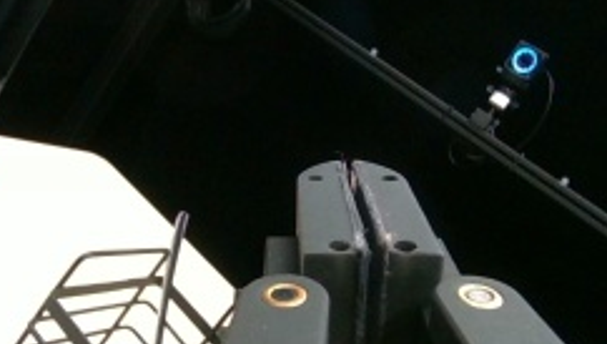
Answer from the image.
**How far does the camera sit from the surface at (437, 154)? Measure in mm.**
Roughly 1326 millimetres from the viewpoint.

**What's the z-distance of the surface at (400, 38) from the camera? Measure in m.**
Roughly 1.410 metres.

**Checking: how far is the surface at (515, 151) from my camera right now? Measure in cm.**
It's roughly 121.5 centimetres from the lens.

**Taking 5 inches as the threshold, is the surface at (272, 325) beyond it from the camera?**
no

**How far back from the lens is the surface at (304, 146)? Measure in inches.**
About 58.3 inches from the camera.

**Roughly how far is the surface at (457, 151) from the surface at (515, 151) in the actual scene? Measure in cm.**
Somewhere around 13.7 centimetres.

